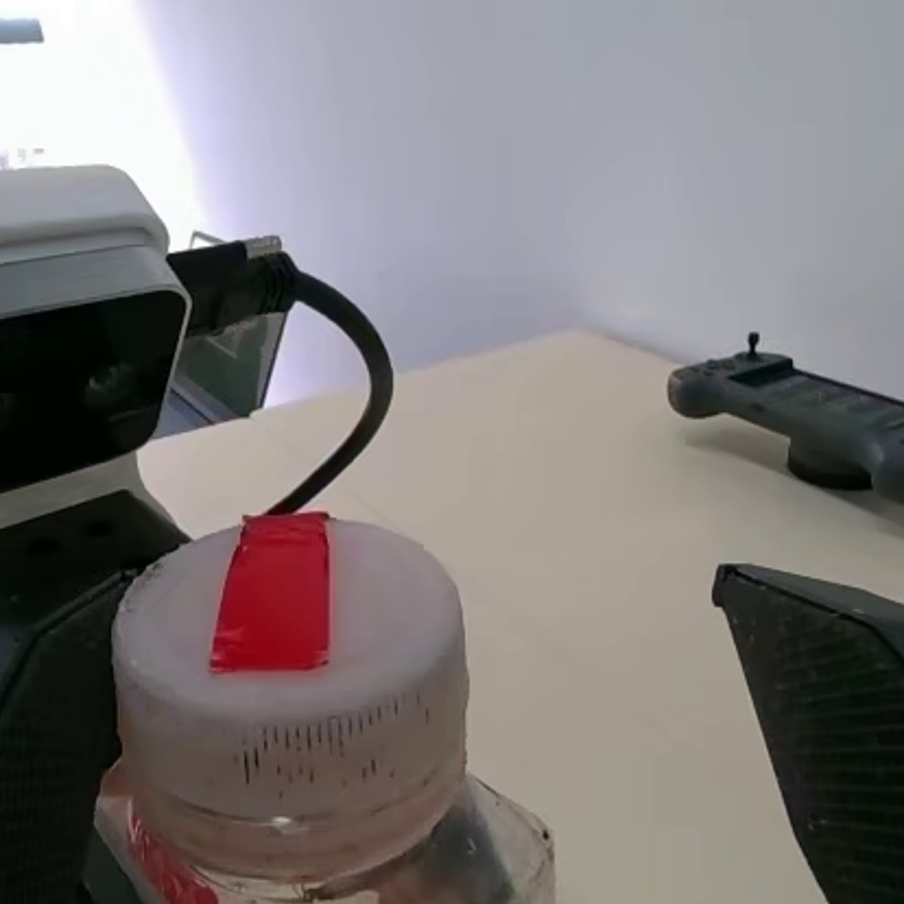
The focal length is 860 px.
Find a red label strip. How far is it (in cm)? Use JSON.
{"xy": [274, 612], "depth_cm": 9.1}
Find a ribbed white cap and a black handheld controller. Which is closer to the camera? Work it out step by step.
Ribbed white cap: pixel (274, 776), depth ≈ 8.5 cm
Black handheld controller: pixel (857, 439), depth ≈ 53.0 cm
Depths: 8.5 < 53.0
Closer to the camera: ribbed white cap
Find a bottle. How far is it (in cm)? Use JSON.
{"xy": [337, 885], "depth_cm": 9.3}
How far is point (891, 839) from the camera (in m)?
0.071
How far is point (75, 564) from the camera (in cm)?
15.6
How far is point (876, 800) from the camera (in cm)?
7.3
